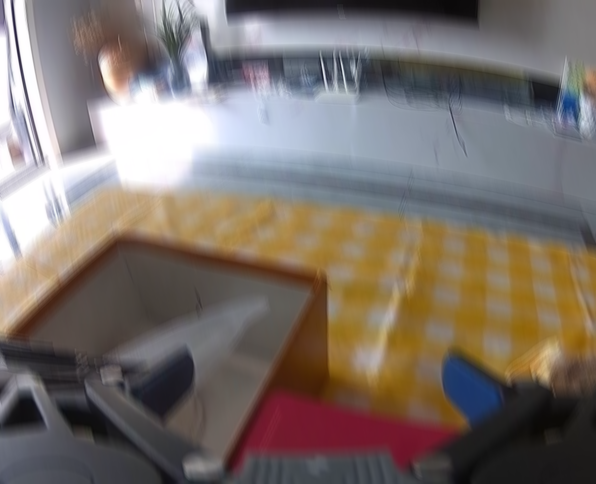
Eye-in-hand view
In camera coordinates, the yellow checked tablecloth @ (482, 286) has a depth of 40.2 cm.
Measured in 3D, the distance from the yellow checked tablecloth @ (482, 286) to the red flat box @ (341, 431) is 30.4 cm.
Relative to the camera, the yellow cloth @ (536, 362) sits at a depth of 29.3 cm.
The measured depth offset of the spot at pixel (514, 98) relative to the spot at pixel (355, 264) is 103.4 cm.
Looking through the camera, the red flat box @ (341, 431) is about 16.6 cm away.
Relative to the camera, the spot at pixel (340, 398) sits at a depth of 30.1 cm.
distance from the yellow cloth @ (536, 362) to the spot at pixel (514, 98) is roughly 160.4 cm
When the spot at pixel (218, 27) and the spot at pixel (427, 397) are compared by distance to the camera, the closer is the spot at pixel (427, 397).
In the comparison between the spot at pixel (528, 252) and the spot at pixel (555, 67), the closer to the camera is the spot at pixel (528, 252).
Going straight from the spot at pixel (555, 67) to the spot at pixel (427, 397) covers 167.5 cm.
